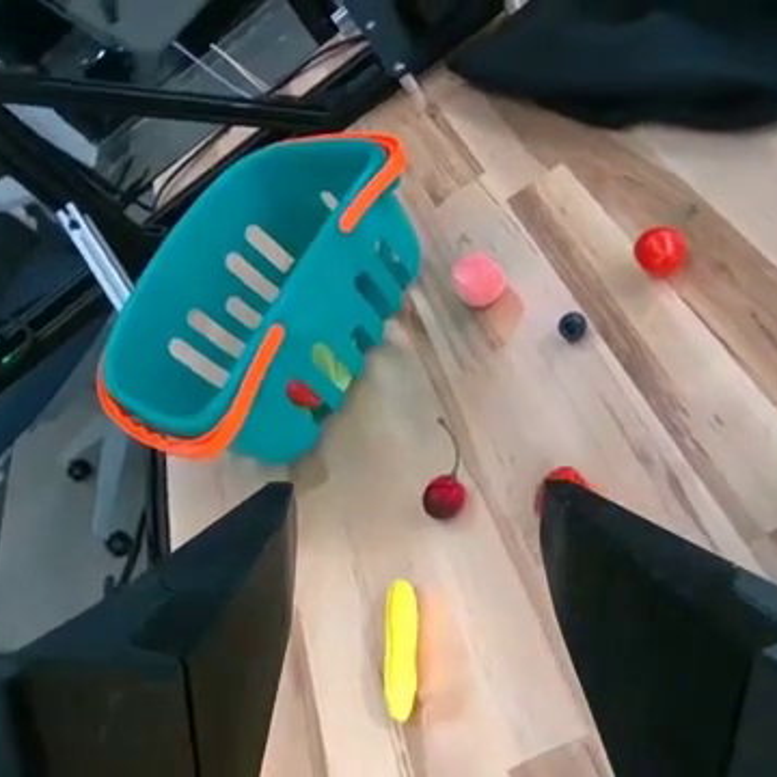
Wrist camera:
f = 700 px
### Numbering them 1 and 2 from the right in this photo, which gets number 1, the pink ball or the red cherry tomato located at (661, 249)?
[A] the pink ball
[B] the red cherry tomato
B

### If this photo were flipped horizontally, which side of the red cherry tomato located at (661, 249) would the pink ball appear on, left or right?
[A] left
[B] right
B

